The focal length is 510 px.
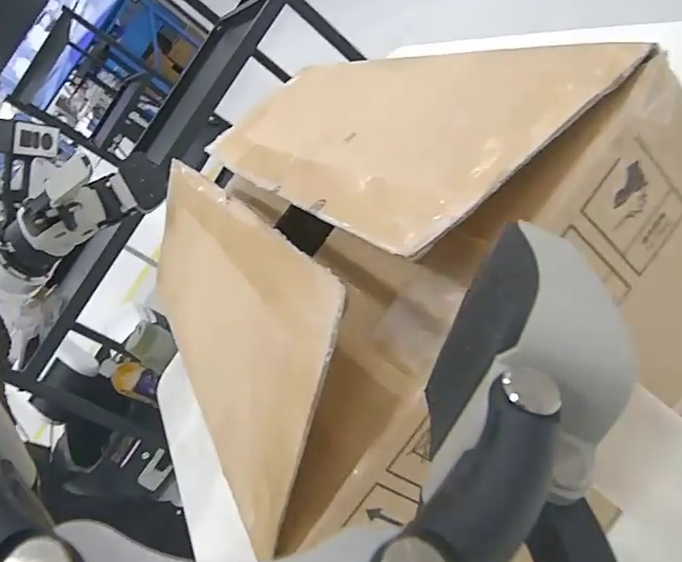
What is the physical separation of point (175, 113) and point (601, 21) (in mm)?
1082

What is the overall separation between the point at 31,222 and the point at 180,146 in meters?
0.399

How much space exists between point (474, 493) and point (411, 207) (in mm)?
140

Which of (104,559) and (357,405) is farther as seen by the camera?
(357,405)

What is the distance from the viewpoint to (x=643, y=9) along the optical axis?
122.1cm

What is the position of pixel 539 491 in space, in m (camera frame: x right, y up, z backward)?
(0.025, -0.028, -0.076)

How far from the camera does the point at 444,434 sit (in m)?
0.092

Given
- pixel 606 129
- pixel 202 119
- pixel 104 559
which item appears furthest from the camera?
pixel 202 119

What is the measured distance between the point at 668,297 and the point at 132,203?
0.413 meters

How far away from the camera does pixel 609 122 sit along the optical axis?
7.28 inches

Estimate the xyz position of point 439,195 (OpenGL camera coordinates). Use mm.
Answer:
(35, 29, -198)

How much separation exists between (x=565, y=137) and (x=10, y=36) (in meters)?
0.896

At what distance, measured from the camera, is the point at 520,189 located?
0.658ft

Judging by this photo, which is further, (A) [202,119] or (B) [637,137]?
(A) [202,119]

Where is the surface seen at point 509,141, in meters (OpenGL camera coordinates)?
(0.060, 0.048, -0.193)

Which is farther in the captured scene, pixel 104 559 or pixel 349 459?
pixel 349 459

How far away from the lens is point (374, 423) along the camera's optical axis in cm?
20.0

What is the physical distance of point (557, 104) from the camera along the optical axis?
19.1 centimetres

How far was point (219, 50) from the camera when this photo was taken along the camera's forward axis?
913 mm

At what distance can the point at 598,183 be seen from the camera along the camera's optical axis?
190 millimetres

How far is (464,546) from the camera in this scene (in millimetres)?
69

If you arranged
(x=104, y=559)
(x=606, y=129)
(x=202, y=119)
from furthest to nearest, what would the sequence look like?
(x=202, y=119) → (x=606, y=129) → (x=104, y=559)

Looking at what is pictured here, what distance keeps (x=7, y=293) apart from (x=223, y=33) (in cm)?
72.5
